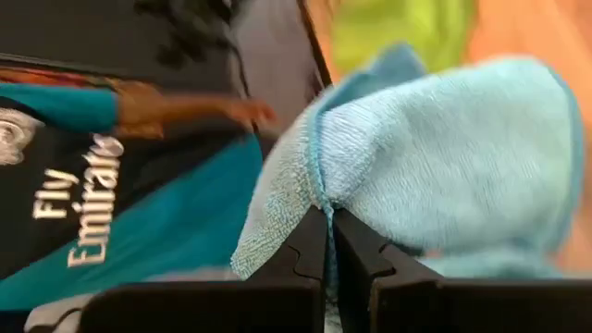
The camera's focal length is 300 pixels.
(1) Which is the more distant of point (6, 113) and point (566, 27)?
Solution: Point (6, 113)
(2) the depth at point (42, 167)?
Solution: About 0.621 m
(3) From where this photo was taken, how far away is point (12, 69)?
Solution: About 0.627 m
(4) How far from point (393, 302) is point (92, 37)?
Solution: About 0.922 m
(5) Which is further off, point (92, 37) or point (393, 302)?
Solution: Point (92, 37)
